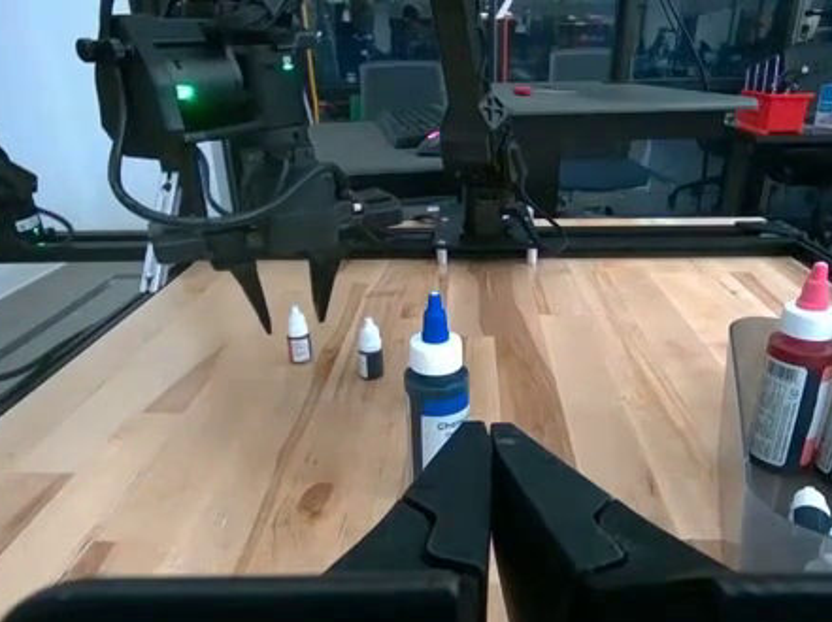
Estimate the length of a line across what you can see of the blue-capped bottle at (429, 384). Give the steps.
Actual size ≈ 3.2 cm
Opposite edges: (407, 386), (469, 381)
Size in the image = √((469 − 407)² + (386 − 381)²) = 62 px
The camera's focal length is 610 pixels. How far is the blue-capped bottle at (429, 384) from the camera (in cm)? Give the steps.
Distance = focal length × actual size / size in the image = 610 × 3.2 / 62 = 31.5 cm
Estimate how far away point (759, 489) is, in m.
0.343
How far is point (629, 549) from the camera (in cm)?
6.2
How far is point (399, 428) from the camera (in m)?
0.415
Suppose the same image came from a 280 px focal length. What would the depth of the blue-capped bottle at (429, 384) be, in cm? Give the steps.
Distance = focal length × actual size / size in the image = 280 × 3.2 / 62 = 14.5 cm
